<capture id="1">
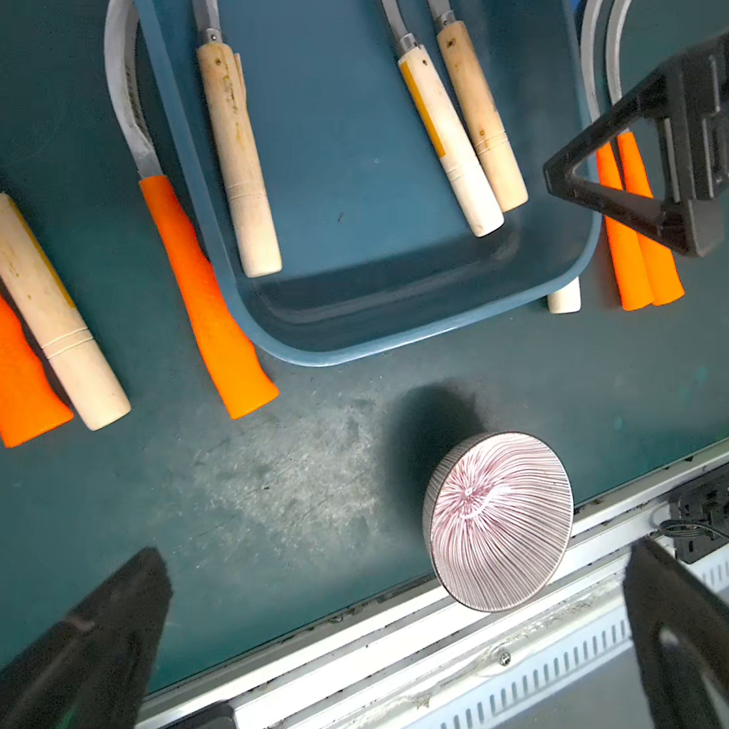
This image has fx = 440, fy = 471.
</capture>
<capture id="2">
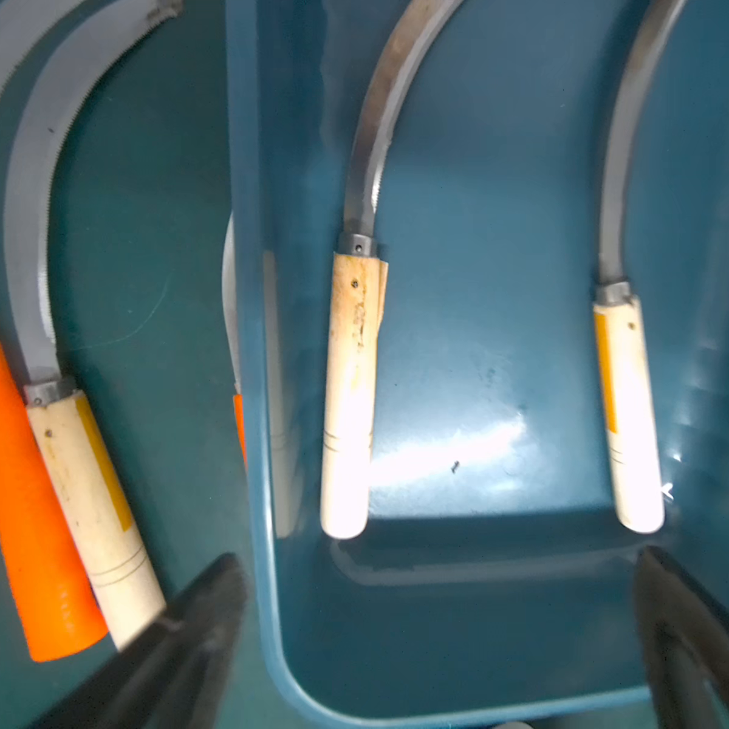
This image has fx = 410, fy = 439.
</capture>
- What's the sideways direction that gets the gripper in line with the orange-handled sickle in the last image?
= left
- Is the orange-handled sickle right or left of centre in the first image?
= left
